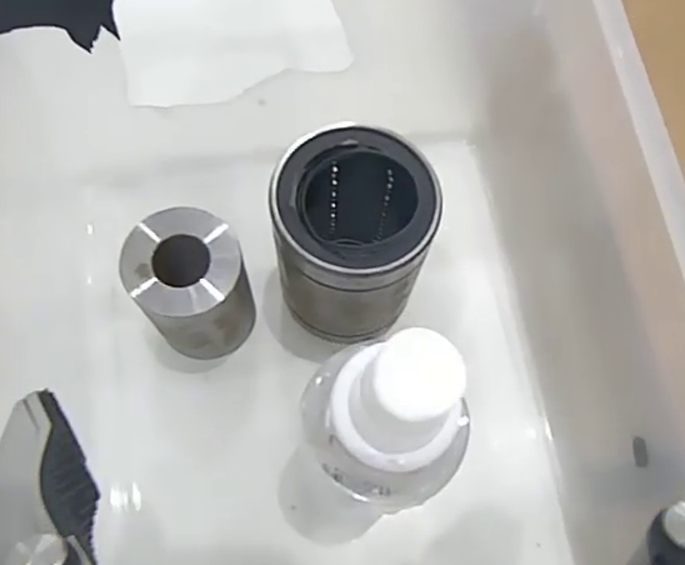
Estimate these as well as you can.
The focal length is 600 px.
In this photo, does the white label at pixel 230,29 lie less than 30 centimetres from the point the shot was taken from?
Yep.
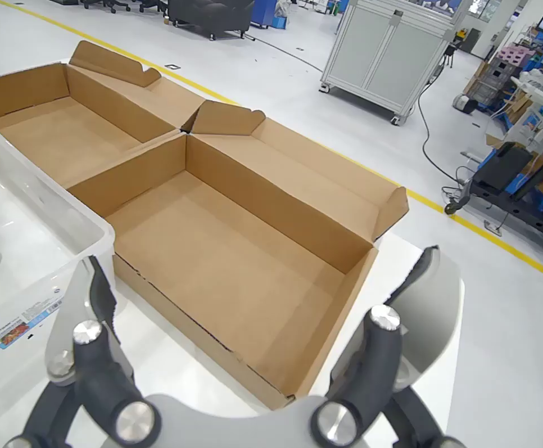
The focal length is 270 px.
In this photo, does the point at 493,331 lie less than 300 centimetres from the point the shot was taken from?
Yep.
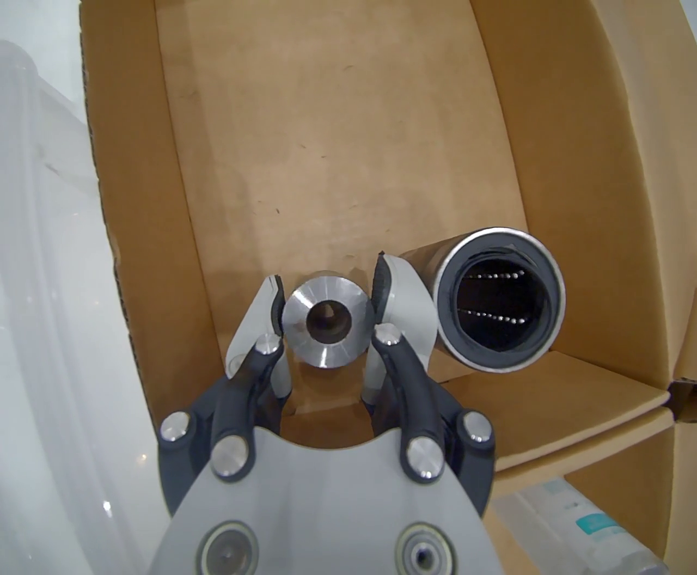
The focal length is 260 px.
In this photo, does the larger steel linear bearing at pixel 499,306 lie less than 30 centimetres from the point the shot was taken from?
Yep.
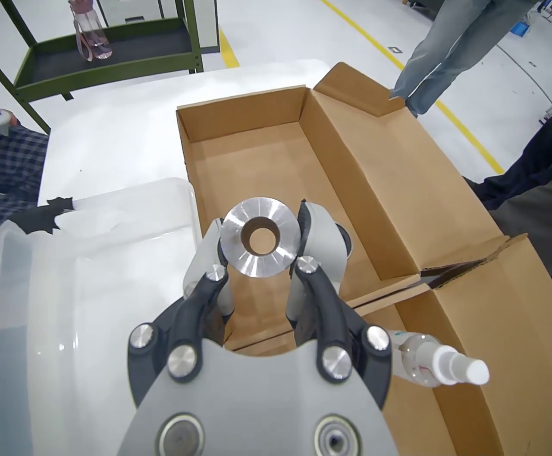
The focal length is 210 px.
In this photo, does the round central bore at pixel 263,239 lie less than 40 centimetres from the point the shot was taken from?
Yep.
